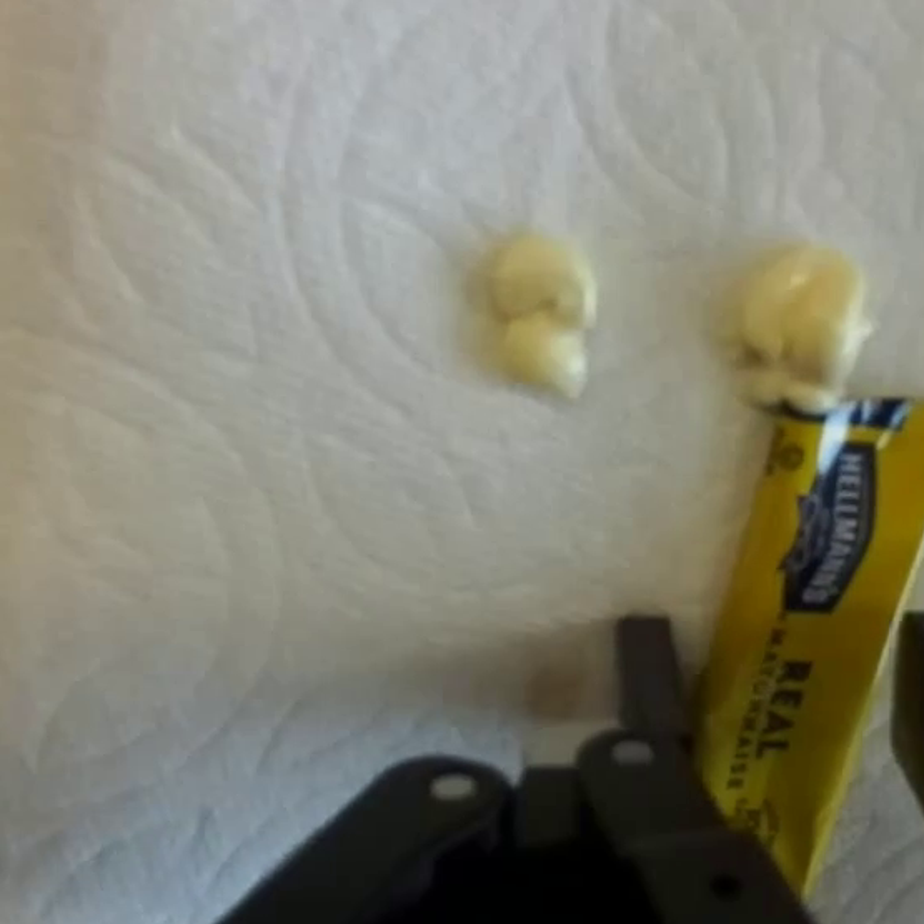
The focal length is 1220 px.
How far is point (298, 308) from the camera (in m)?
0.129
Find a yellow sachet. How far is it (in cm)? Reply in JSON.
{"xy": [861, 463], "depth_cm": 14.5}
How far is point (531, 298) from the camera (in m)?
0.129
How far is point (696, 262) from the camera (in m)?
0.132
